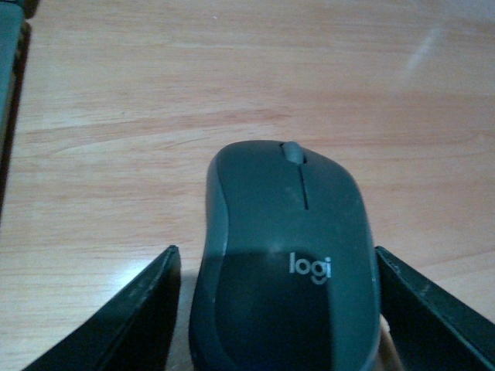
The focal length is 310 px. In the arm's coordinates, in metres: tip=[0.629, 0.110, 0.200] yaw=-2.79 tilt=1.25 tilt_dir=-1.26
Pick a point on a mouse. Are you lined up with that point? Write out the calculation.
Mouse: pixel (286, 202)
Going straight down, the gripper lands at: (271, 258)
Error right in the picture ≈ 0.001 m
Error up in the picture ≈ 0.009 m
Picture right, in the arm's axes = (cos(yaw), sin(yaw)) = (cos(-2.79), sin(-2.79)) = (-0.939, -0.344)
Picture up, in the arm's axes = (-sin(yaw), cos(yaw)) = (0.344, -0.939)
Move = error right × picture right + error up × picture up = 0.001 × (-0.939, -0.344) + 0.009 × (0.344, -0.939) = (0.002, -0.009) m
New position = tip + move = (0.629, 0.110) + (0.002, -0.009) = (0.631, 0.101) m
Length of the move = √(0.002² + (-0.009)²) = 0.009 m
Lined up (within 0.02 m)? 0.009 < 0.02, so yes
